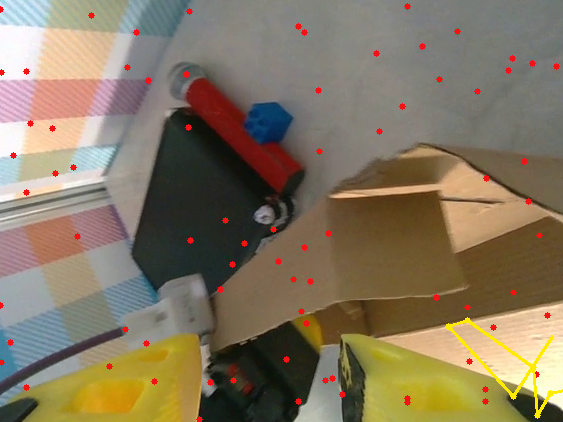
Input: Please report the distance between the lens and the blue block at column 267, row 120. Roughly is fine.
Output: 42 centimetres
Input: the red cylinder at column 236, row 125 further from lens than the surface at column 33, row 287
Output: no
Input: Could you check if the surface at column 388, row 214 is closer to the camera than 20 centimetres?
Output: yes
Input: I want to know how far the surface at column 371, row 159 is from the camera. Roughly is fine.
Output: 40 centimetres
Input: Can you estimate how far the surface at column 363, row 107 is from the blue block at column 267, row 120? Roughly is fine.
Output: 10 centimetres
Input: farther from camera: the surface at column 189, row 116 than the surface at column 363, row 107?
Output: yes
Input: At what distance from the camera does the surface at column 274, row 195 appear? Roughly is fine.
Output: 45 centimetres
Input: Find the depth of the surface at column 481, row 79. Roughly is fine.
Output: 32 centimetres
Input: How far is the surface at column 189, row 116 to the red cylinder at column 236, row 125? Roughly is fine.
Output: 7 centimetres
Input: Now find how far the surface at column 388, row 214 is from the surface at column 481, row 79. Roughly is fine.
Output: 24 centimetres
